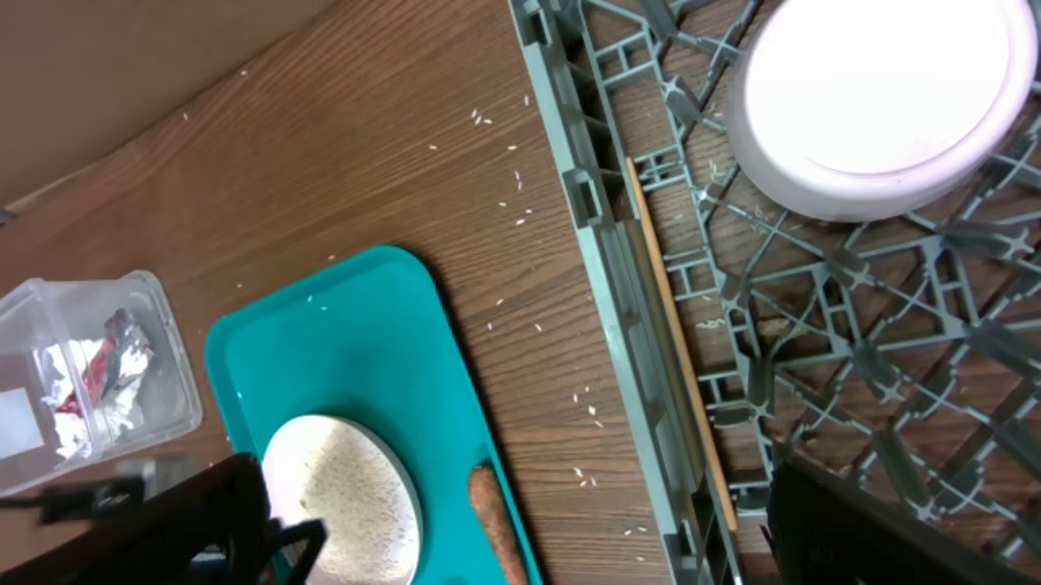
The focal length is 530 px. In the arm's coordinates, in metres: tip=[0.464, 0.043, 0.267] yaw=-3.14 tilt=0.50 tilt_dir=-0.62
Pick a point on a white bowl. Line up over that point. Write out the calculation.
White bowl: pixel (880, 90)
Spot straight below the gripper: (685, 292)
Error right in the image ≈ 0.079 m
Error up in the image ≈ 0.097 m
Image right, in the arm's axes = (cos(yaw), sin(yaw)) = (cos(-3.14), sin(-3.14)) = (-1.000, -0.002)
Image up, in the arm's axes = (-sin(yaw), cos(yaw)) = (0.002, -1.000)
Move = error right * image right + error up * image up = 0.079 * (-1.000, -0.002) + 0.097 * (0.002, -1.000) = (-0.079, -0.097) m
Goal = tip + move = (0.464, 0.043) + (-0.079, -0.097) = (0.385, -0.054) m
Distance to move = sqrt((-0.079)^2 + (-0.097)^2) = 0.125 m
Lined up already (within 0.02 m)? 0.125 >= 0.02, so no
